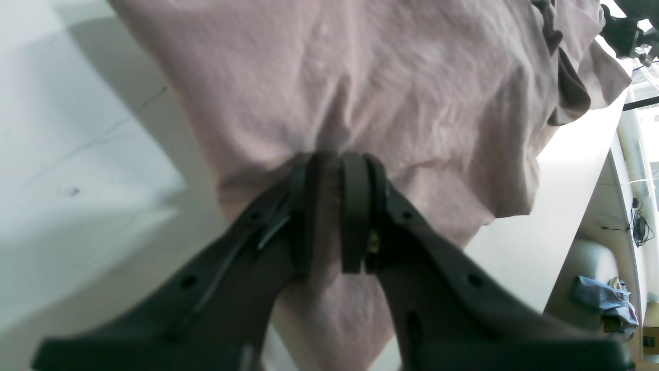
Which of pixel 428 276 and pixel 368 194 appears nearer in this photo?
pixel 428 276

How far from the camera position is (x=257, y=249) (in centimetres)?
7.5

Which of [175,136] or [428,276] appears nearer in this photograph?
[428,276]

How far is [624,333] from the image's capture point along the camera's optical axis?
115.2 centimetres

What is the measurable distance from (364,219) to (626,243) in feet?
5.741

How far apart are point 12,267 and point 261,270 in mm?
77

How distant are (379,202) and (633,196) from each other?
5.801 feet

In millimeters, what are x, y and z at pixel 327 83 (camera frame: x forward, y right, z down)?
(121, -3, -45)

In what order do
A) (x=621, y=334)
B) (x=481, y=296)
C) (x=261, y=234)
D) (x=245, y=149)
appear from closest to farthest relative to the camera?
(x=481, y=296), (x=261, y=234), (x=245, y=149), (x=621, y=334)

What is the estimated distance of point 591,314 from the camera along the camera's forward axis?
1.163 metres

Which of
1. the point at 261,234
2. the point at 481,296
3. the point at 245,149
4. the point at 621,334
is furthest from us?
the point at 621,334

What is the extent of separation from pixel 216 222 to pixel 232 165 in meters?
0.023

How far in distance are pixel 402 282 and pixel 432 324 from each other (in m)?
0.017

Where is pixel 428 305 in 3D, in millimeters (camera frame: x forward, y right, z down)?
(68, 23, 28)

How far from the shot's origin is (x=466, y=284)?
60mm

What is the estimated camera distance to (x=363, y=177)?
0.312ft

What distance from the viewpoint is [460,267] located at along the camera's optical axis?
65mm

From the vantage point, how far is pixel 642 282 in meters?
1.282

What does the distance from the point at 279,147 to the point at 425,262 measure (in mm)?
69

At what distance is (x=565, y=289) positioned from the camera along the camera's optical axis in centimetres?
121.2

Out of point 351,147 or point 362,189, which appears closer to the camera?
point 362,189

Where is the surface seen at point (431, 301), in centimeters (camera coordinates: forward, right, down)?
(6.7, 2.3, 2.7)

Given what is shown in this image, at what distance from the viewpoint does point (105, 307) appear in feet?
0.305
